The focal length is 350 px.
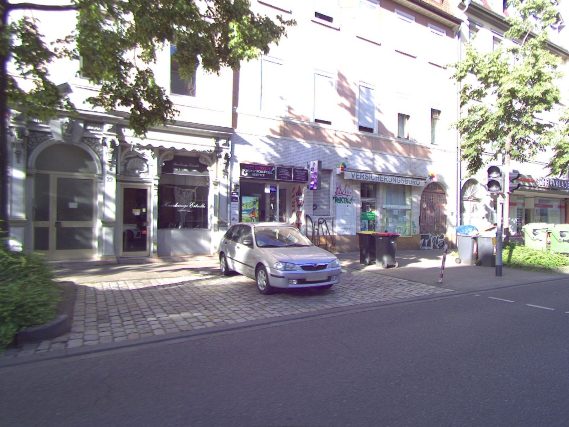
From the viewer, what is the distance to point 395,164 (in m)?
16.9

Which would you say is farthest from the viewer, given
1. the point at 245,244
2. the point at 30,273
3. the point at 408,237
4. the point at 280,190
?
the point at 408,237

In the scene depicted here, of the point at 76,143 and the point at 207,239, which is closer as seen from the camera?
the point at 76,143

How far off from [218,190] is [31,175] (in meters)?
5.41

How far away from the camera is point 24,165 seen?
9846mm

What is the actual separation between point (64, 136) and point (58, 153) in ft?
2.27

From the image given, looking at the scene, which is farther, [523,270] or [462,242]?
[462,242]

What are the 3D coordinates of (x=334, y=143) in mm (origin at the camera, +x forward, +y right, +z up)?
(15026, 2162, 2899)

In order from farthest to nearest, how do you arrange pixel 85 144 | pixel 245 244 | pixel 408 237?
pixel 408 237 → pixel 85 144 → pixel 245 244

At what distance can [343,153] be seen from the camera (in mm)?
15256

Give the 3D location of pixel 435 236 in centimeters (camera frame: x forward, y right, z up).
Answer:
(1890, 822, -121)

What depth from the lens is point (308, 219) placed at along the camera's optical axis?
47.1ft

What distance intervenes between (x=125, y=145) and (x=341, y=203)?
8.70 metres

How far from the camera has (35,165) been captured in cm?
1022

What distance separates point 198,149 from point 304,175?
170 inches

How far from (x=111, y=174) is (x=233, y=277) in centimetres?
520

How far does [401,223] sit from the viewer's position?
17453 mm

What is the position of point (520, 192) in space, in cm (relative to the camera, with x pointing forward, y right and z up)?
(2256, 1541, 130)

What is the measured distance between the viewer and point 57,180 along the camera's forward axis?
1045 centimetres

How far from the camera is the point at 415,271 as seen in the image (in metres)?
9.92

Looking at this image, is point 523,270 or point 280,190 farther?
point 280,190

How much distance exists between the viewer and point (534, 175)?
815 inches

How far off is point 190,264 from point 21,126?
5.75m
